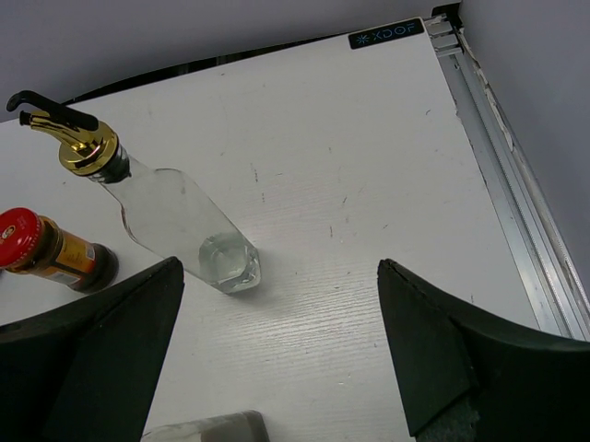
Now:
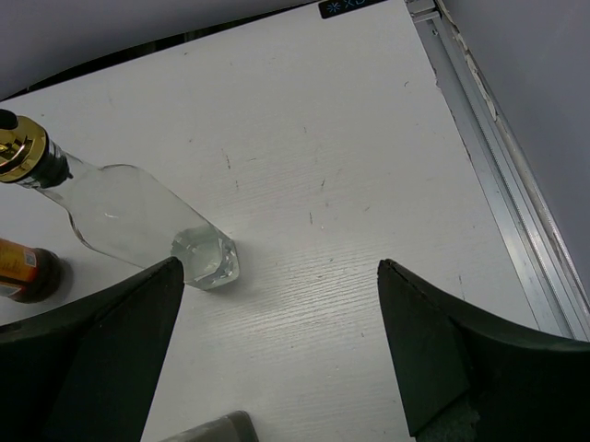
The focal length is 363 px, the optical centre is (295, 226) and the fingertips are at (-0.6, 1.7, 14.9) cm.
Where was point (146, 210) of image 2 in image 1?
[186, 212]
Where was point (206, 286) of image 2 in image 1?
[228, 290]
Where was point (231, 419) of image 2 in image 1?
[246, 416]
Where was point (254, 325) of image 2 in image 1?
[272, 330]
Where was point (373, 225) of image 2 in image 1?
[390, 242]
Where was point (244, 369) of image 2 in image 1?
[260, 371]
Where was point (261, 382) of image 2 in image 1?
[275, 385]
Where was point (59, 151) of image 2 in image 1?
[125, 153]
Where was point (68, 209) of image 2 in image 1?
[123, 205]
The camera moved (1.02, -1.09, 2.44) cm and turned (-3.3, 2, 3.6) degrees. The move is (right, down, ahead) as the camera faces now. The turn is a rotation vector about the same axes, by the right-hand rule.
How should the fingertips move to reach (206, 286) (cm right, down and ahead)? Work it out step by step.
Same point in image 1: (228, 290)
Lens distortion: small, but the shift is too small to rely on once the turn is undone
Depth by eye: about 39.4 cm
Right of the camera = (x - centre x) * depth / focal length = (206 - 295) * 39.4 / 363 = -9.7 cm
Down from the camera = (y - centre y) * depth / focal length = (286 - 226) * 39.4 / 363 = 6.5 cm
From the fingertips = (right, down, depth) - fingertips = (-9.7, 6.5, 39.4) - (-0.6, 1.7, 14.9) = (-9.1, 4.8, 24.5) cm
Between the fingers? no
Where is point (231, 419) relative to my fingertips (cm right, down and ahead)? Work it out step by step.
Same point in image 1: (246, 416)
Lens distortion: small
Without the rotation = (246, 416) rotated by (3.3, -2, -3.6) degrees = (246, 394)
Parallax in y = 394 - 419 = -25 px
Pixels from centre = 394 - 226 = 168 px
Depth = (focal length * move down - pixels from centre * move ahead) / parallax = (363 * (-1.09) - 168 * 2.44) / (-25) = (-395.67 - 409.92) / (-25) = -805.59 / (-25) = 32.2 cm
Right of the camera: about -5.7 cm
Down from the camera: about 17.4 cm
From the fingertips = (right, down, depth) - fingertips = (-5.7, 17.4, 32.2) - (-0.6, 1.7, 14.9) = (-5.1, 15.7, 17.3) cm
Between the fingers? no
